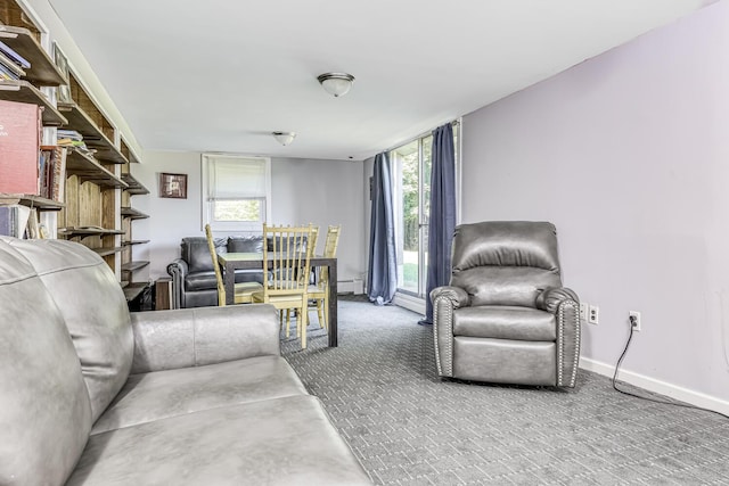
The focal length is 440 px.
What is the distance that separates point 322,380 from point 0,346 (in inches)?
87.8

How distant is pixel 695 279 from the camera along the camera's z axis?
2.42 m

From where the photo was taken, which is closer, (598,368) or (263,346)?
(263,346)

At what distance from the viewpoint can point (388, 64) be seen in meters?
3.02

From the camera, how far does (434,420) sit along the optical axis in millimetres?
2180

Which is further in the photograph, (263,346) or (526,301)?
(526,301)

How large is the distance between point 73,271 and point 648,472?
2.13 meters

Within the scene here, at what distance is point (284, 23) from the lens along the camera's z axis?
2.44 m

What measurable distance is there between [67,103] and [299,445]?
2336 mm

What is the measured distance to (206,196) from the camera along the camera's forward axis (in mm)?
6211

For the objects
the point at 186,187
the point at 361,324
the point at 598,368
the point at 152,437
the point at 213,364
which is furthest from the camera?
the point at 186,187

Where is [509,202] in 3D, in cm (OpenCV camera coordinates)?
(127, -36, 382)

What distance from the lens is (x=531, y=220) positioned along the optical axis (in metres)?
3.60

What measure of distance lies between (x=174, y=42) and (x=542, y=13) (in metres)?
2.14

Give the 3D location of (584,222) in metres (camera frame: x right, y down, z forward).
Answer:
(1.57, -0.15, 3.11)

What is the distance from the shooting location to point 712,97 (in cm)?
234

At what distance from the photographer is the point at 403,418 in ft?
7.25

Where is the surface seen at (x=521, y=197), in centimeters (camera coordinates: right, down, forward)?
(132, -38, 369)

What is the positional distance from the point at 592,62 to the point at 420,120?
5.98 ft

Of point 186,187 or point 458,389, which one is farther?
point 186,187

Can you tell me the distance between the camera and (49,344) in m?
0.87

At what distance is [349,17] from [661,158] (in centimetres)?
200

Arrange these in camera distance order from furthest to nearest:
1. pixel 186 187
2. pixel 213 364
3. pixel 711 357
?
pixel 186 187, pixel 711 357, pixel 213 364
